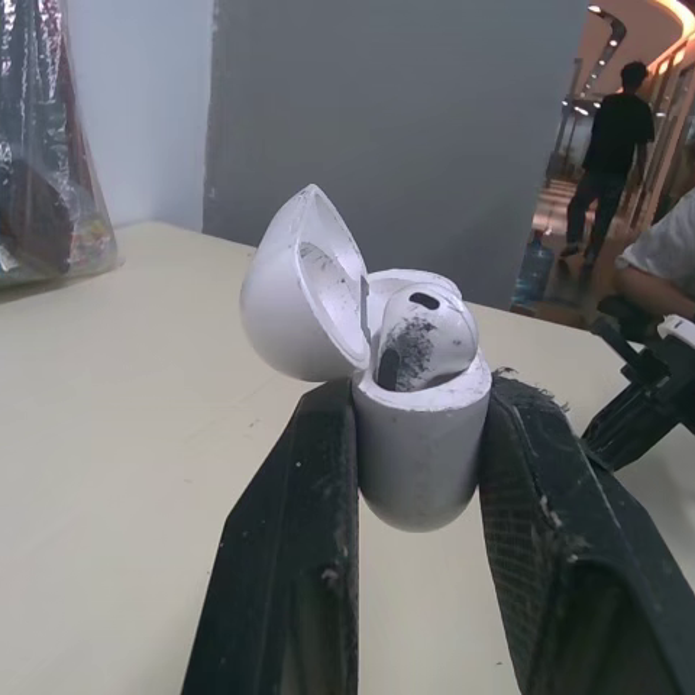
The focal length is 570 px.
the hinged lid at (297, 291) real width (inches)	0.8
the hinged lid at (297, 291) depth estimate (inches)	3.1
